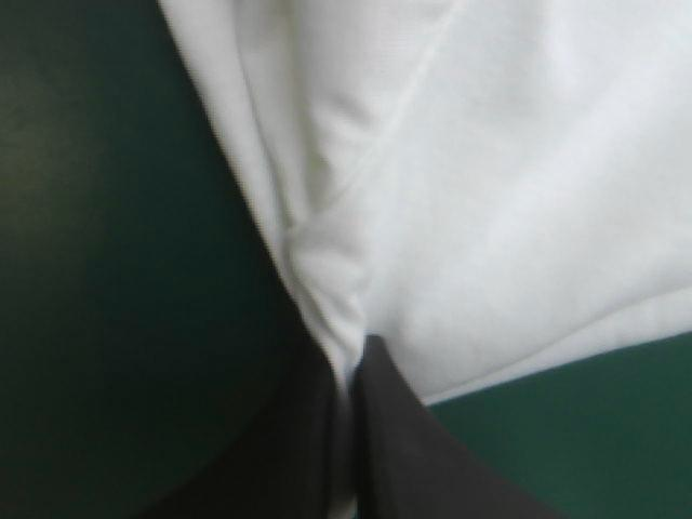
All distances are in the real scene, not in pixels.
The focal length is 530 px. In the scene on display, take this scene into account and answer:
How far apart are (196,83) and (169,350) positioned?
0.186 feet

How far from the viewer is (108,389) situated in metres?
0.117

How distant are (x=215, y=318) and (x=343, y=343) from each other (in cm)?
2.9

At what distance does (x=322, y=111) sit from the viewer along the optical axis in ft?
0.327

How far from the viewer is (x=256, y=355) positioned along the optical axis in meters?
0.118

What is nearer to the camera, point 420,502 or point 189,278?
point 420,502

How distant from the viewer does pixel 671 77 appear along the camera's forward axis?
0.360 ft

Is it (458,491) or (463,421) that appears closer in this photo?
(458,491)

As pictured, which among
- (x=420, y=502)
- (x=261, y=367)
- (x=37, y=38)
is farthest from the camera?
(x=261, y=367)

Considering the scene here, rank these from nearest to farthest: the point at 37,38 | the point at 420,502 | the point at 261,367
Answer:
the point at 420,502 → the point at 37,38 → the point at 261,367

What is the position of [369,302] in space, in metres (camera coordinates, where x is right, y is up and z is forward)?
(0.006, -0.015, 0.112)

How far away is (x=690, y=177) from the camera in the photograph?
0.116 metres

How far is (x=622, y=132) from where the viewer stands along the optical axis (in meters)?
0.112

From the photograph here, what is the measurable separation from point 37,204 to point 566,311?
0.112 meters

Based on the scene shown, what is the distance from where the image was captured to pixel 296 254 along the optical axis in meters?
0.106

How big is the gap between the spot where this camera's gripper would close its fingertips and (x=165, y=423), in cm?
4.3

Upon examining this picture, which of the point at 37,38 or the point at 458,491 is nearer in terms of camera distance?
the point at 458,491

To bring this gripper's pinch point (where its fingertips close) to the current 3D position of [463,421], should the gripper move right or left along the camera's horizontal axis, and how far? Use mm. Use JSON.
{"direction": "right", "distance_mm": 28}

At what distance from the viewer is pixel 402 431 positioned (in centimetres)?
7.9

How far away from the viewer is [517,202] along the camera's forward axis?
11.2 cm

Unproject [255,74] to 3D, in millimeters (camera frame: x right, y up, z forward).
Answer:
(-16, 29, 98)

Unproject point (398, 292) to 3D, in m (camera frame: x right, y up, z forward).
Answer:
(0.012, -0.013, 0.112)

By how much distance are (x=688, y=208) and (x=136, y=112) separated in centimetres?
11.6

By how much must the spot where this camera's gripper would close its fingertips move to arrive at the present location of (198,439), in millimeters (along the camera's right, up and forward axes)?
(-34, -16, 3)

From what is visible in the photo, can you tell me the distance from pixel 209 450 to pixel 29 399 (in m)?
0.040

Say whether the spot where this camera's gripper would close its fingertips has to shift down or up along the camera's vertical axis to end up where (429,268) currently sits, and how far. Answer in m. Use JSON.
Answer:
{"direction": "up", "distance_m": 0.024}

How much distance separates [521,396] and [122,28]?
4.59 inches
